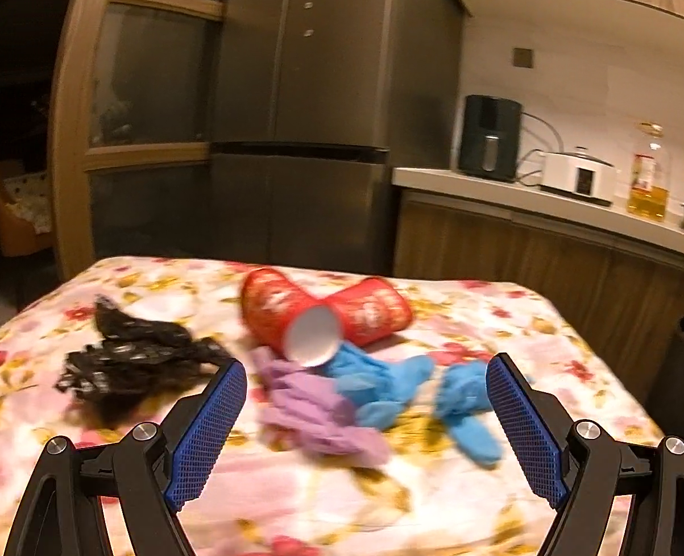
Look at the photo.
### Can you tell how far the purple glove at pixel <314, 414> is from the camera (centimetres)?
About 21.7 centimetres from the camera.

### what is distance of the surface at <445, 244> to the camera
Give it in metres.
The camera is 0.935 metres from the surface at <445, 244>.

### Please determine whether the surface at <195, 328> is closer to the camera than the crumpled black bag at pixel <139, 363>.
no

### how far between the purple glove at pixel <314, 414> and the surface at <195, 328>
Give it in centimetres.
Straight line: 18.5 centimetres.

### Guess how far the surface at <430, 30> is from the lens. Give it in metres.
0.901 metres or so.

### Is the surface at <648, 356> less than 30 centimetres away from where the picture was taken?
no

